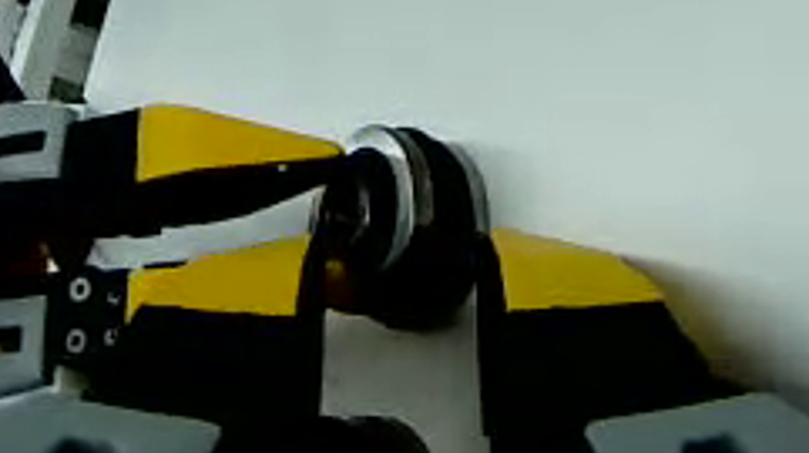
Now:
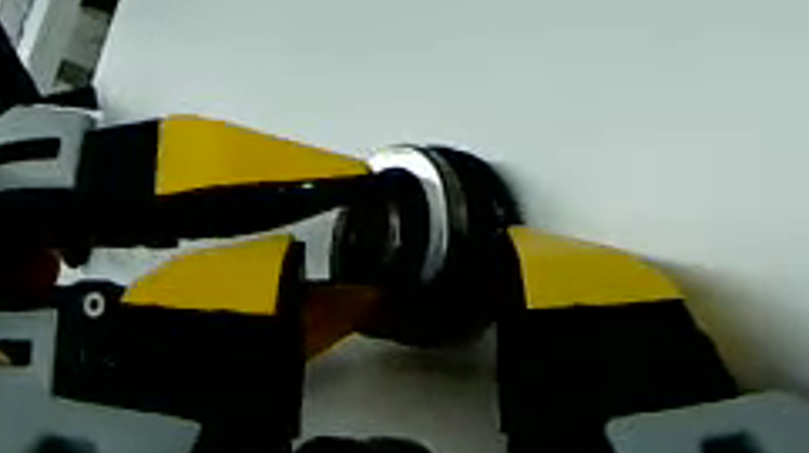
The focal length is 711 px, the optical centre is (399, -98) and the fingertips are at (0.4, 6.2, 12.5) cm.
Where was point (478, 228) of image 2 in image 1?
[444, 206]
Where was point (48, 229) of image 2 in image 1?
[40, 225]
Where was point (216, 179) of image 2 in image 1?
[194, 163]
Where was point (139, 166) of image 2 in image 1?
[120, 154]
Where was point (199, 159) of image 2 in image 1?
[177, 145]
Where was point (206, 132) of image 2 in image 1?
[184, 119]
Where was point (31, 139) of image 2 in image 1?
[17, 133]
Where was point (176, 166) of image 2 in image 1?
[155, 152]
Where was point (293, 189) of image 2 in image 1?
[268, 171]
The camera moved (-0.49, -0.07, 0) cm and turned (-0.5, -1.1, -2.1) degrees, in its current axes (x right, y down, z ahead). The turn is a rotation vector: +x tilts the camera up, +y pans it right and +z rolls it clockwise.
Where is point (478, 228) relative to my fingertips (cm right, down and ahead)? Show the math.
In image 1: (444, 206)
Lens distortion: too large to triangulate
Depth by eye ≈ 12.0 cm
Right of the camera ≈ 1.4 cm
Down from the camera ≈ 6.0 cm
From the fingertips = (right, down, depth) - fingertips = (1.4, 6.0, 12.0) - (0.4, 6.2, 12.5) = (1.0, -0.2, -0.5) cm
Would closing now pinch that exact spot? yes
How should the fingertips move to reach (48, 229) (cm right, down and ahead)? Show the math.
In image 1: (40, 225)
Lens distortion: too large to triangulate
Depth by eye ≈ 14.2 cm
Right of the camera ≈ -8.4 cm
Down from the camera ≈ 7.8 cm
From the fingertips = (right, down, depth) - fingertips = (-8.4, 7.8, 14.2) - (0.4, 6.2, 12.5) = (-8.8, 1.6, 1.7) cm
Would closing now pinch that exact spot? no
